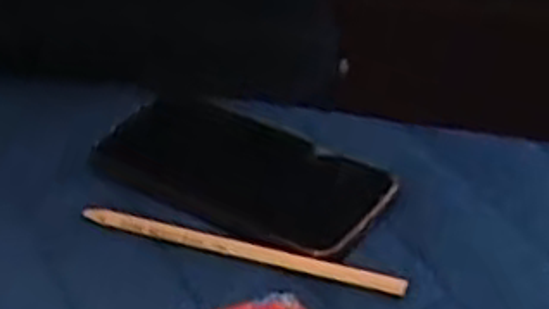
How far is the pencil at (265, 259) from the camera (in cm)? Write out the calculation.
Edge pixels: (83, 212), (406, 290)
Actual size across the line of sight ≈ 15.5 cm
Apparent size = sqrt((406 - 83)^2 + (290 - 212)^2) = 332 px
Focal length ≈ 1020 px
Depth = focal length * actual size / apparent size = 1020 * 15.5 / 332 = 47.6 cm
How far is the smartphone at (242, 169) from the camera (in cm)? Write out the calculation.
Edge pixels: (113, 127), (367, 231)
Actual size across the line of sight ≈ 13.8 cm
Apparent size = sqrt((367 - 113)^2 + (231 - 127)^2) = 274 px
Depth = focal length * actual size / apparent size = 1020 * 13.8 / 274 = 51.4 cm
